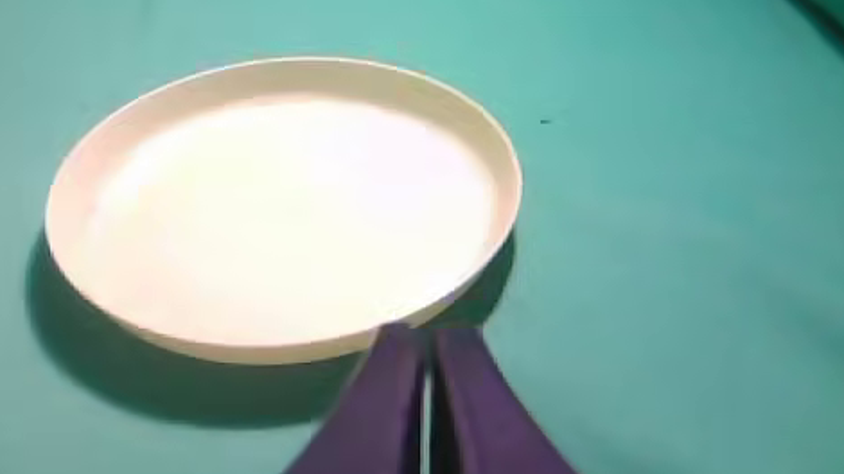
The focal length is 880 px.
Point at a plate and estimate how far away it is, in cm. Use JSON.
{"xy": [284, 200], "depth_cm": 37.7}
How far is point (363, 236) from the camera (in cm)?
35.7
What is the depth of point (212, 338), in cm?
28.5
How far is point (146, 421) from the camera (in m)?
0.28
